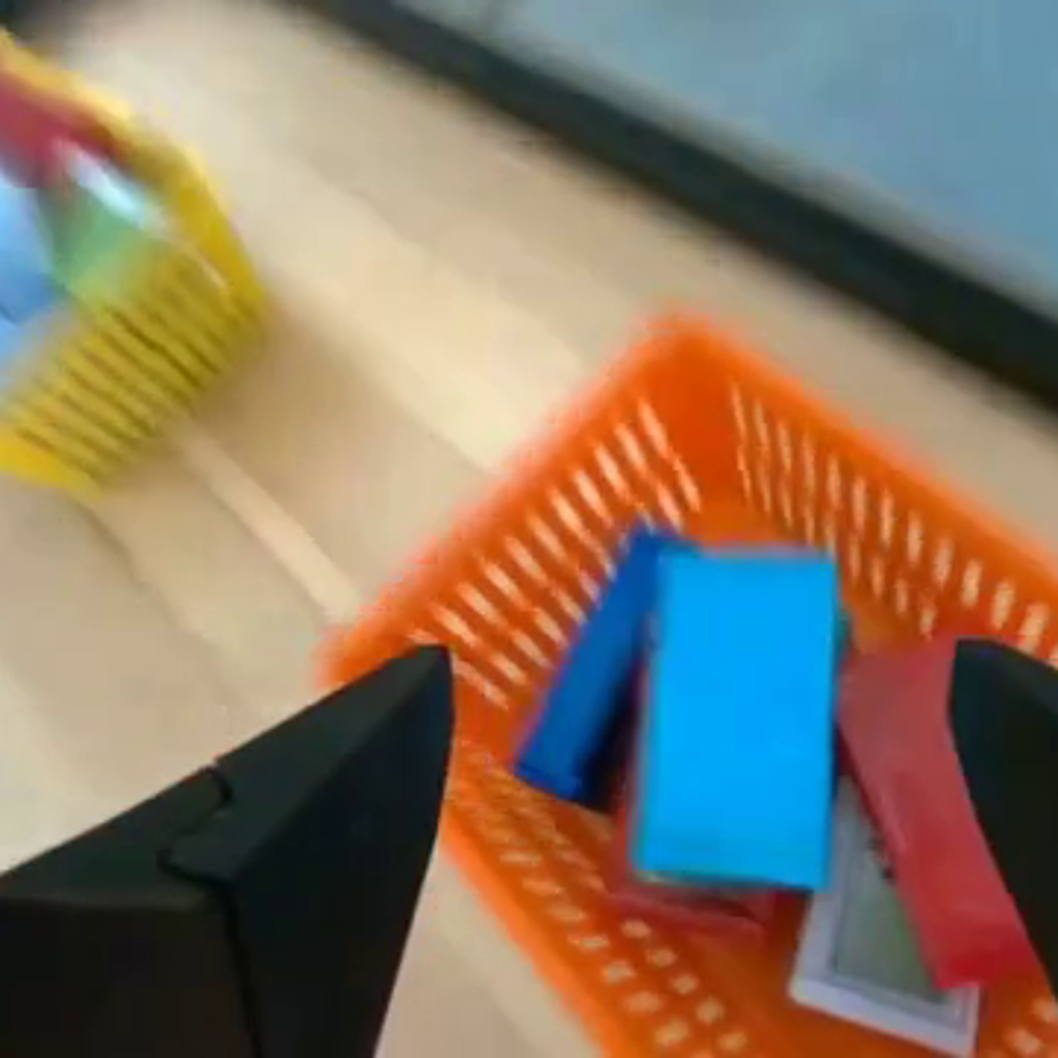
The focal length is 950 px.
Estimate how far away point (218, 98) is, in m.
0.353
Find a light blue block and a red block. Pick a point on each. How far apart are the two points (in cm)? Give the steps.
Light blue block: at (739, 721), depth ≈ 16.6 cm
Red block: at (924, 809), depth ≈ 16.7 cm
Offset across the image ≈ 3.6 cm
Depth offset = 16.7 - 16.6 = 0.1 cm
Straight-line distance = √(offset across the image² + depth offset²) = √(3.6² + 0.1²) = 3.6 cm
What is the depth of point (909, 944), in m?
0.174
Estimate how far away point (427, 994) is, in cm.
21.0
